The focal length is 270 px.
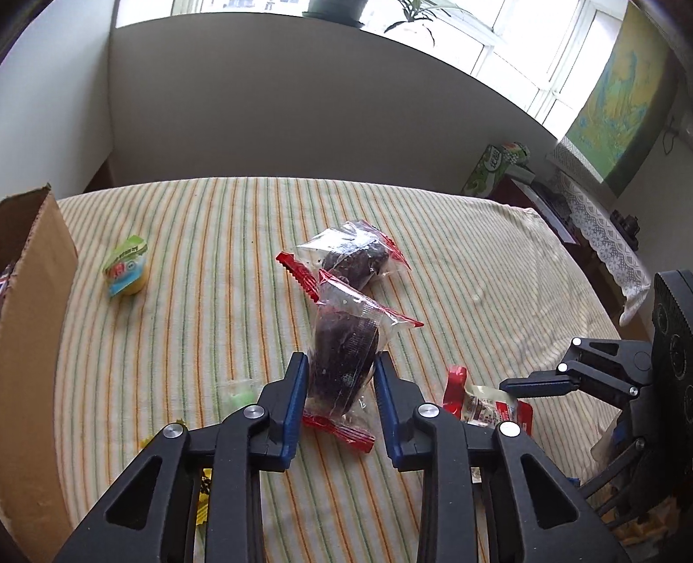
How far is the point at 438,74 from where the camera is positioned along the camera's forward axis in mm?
533

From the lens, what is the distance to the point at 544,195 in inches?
33.38

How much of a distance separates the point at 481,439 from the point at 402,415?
0.026 metres

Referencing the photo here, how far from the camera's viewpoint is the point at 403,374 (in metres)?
0.153

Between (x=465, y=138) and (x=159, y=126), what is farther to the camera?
(x=465, y=138)

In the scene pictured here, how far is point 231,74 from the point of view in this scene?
0.418m

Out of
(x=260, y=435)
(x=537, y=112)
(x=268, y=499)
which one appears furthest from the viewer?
(x=537, y=112)

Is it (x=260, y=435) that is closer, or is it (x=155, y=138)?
(x=260, y=435)

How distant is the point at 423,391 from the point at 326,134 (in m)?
0.645

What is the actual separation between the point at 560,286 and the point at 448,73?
0.611 m

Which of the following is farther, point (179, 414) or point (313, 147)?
point (313, 147)

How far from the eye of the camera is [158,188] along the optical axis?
0.188 metres

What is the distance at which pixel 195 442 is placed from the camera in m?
0.060

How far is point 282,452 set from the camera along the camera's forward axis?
0.209 ft

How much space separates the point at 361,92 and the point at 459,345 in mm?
621

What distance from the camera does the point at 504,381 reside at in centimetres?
15.7

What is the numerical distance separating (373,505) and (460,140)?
90.9 centimetres

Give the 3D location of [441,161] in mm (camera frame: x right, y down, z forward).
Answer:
(306, -387, 781)

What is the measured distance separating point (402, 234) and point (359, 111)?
51.8cm

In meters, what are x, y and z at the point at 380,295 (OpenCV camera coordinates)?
(0.024, 0.009, 0.186)

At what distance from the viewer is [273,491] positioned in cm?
9.3

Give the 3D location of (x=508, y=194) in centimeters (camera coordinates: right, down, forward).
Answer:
(52.4, -28.2, 74.1)

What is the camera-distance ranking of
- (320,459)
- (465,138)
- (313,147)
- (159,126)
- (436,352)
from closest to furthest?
(320,459) → (436,352) → (159,126) → (313,147) → (465,138)
